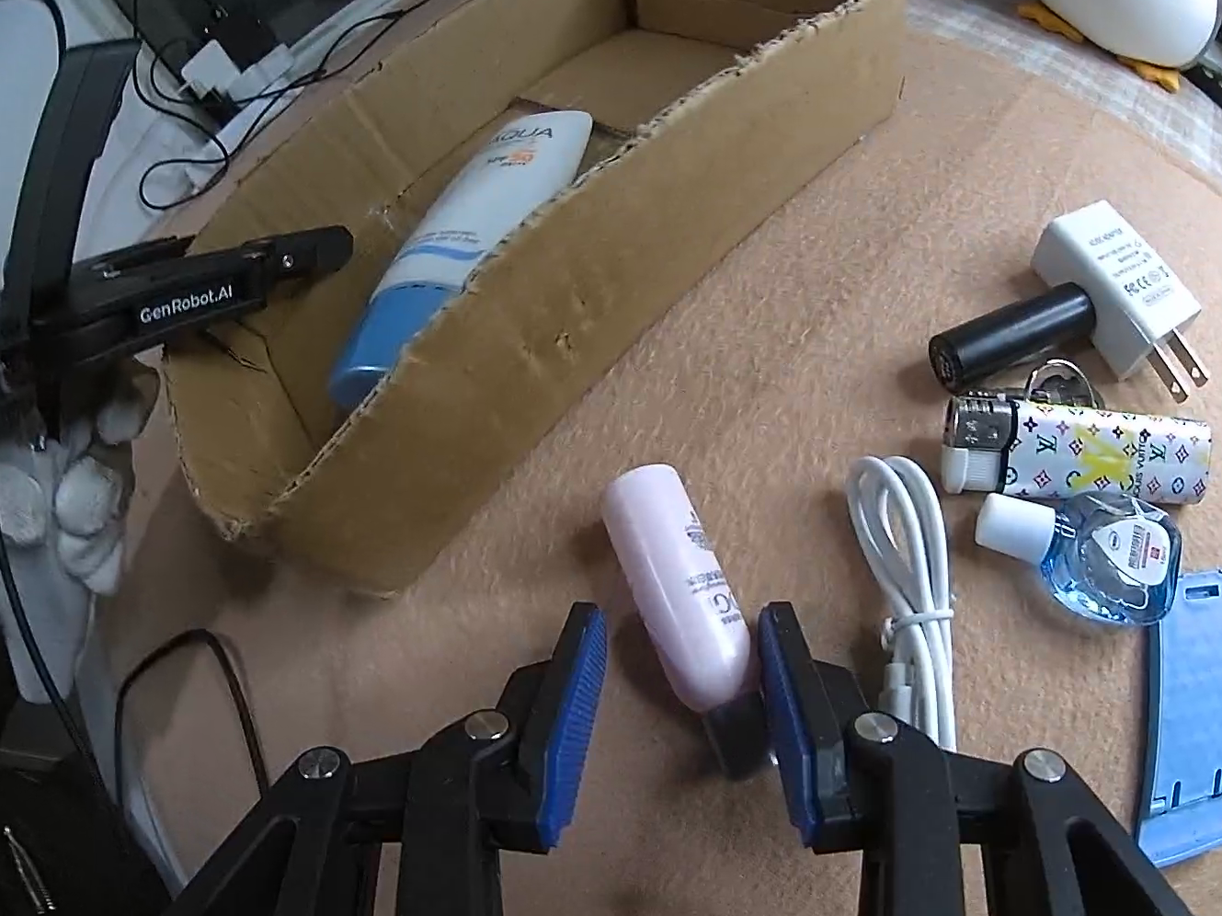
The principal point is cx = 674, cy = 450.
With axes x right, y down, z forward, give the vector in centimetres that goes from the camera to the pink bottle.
(-0.1, 2.1, 11.5)
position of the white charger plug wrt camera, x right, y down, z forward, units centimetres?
(12.4, -4.5, 10.9)
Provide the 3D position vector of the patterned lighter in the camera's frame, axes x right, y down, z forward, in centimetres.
(7.5, -0.6, 11.6)
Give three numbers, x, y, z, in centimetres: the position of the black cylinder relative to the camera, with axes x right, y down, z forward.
(8.6, -3.6, 12.4)
